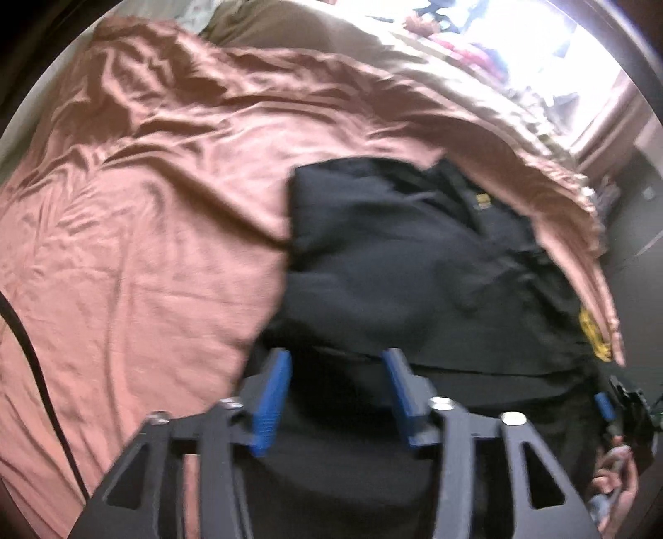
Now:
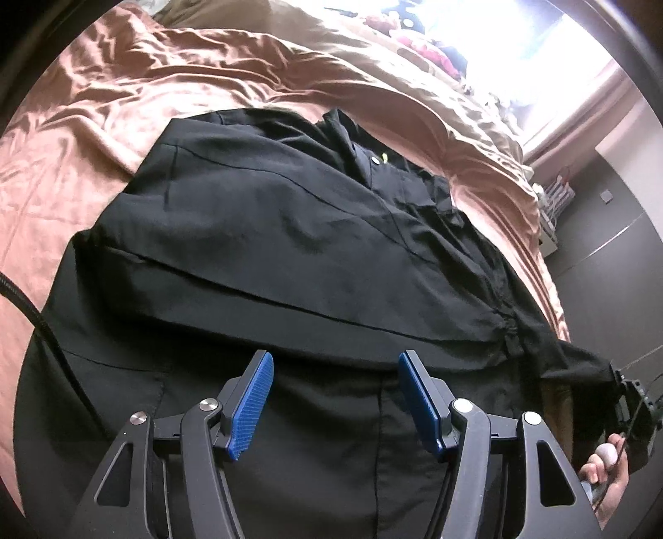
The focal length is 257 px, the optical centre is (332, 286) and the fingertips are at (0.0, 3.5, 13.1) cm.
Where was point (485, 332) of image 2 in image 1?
[568, 362]
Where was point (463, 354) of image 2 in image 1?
[555, 382]
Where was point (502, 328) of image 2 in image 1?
[580, 356]
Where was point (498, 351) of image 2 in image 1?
[576, 376]
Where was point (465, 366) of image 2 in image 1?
[554, 393]
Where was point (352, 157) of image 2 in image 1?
[469, 211]
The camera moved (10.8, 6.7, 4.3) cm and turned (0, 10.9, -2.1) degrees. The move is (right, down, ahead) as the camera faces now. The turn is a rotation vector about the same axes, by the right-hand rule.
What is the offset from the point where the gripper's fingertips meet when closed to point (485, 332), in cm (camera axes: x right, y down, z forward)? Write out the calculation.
Same point in image 1: (568, 362)
Lens distortion: too large to triangulate
Depth by eye: about 25.2 cm
Right of the camera: about 17.5 cm
Down from the camera: about 5.3 cm
Offset = (right, down, depth) - fingertips = (17.5, 5.3, 25.2) - (0.0, 3.5, 13.1) = (17.5, 1.8, 12.1) cm
Would closing now pinch that exact spot? no
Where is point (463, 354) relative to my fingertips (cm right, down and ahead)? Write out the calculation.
Same point in image 1: (555, 382)
Lens distortion: too large to triangulate
Depth by eye: about 22.9 cm
Right of the camera: about 13.2 cm
Down from the camera: about 6.9 cm
Offset = (right, down, depth) - fingertips = (13.2, 6.9, 22.9) - (0.0, 3.5, 13.1) = (13.2, 3.4, 9.8) cm
Would closing now pinch that exact spot? no
